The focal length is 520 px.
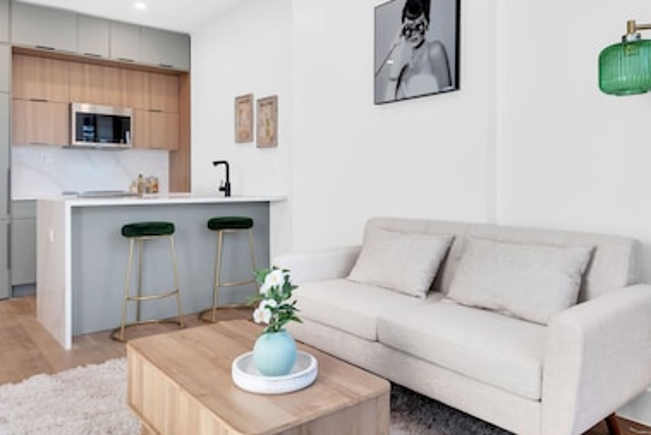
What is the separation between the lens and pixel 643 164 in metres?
2.31

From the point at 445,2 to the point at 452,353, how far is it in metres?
1.99

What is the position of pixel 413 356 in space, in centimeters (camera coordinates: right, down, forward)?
(36, 57, 223)

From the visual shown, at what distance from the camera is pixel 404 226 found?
313 centimetres

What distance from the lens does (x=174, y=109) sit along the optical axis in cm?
601

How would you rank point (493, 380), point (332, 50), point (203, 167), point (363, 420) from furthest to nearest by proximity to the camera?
point (203, 167) → point (332, 50) → point (493, 380) → point (363, 420)

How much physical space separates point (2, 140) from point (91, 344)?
2437 mm

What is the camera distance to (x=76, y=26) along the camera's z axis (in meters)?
5.04

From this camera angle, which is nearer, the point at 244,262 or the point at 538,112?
the point at 538,112

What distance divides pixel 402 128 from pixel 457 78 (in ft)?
1.63

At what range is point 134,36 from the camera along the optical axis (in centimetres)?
544

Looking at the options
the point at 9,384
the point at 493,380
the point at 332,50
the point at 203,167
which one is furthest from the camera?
the point at 203,167

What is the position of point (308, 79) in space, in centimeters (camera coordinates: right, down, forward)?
(-14, -107, 400)

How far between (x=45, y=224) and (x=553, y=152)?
351cm

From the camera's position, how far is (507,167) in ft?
9.27

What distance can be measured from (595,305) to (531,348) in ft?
0.89

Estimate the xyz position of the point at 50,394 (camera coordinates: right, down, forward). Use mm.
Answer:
(-1357, 866, 2628)

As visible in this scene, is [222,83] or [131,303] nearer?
[131,303]

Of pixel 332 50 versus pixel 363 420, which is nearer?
pixel 363 420

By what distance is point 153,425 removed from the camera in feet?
6.21

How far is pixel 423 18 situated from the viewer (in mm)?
3093

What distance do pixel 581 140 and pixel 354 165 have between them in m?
1.54

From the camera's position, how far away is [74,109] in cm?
525
